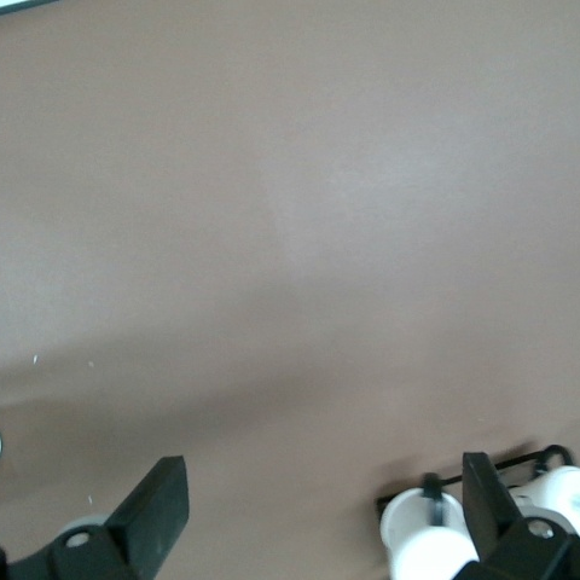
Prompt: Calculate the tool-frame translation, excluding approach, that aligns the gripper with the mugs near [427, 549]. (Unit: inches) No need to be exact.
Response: 3 in right and 9 in down

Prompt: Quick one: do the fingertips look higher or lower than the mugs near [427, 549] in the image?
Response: higher

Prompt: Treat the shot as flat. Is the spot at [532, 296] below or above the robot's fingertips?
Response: above

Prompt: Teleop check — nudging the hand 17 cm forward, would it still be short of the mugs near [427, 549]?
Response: yep

